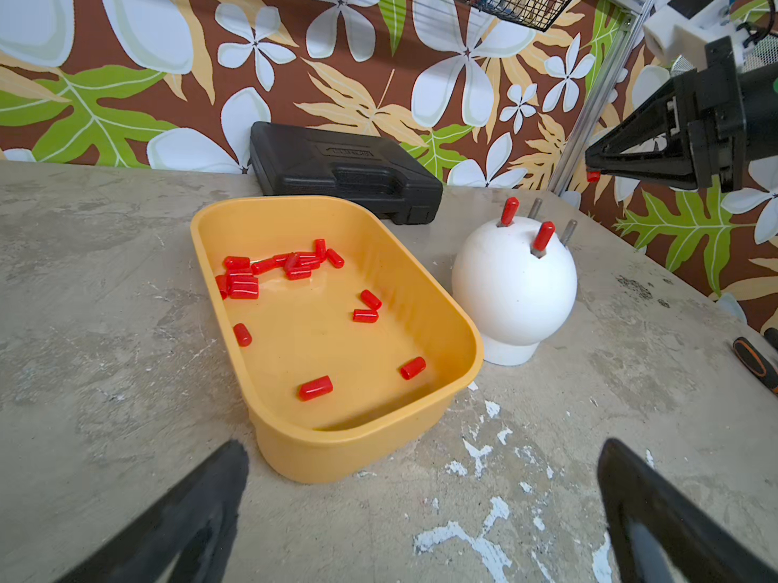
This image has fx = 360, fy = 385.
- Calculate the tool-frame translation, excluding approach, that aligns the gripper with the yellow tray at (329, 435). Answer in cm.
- left by 4.8 centimetres, then down by 6.4 centimetres
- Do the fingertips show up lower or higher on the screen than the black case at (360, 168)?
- lower
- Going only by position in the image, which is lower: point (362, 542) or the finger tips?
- point (362, 542)
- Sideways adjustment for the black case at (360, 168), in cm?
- left by 8.7 centimetres
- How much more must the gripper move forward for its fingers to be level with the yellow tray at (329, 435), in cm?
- 5.7 centimetres
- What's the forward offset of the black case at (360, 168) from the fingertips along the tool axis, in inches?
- 16.3 inches
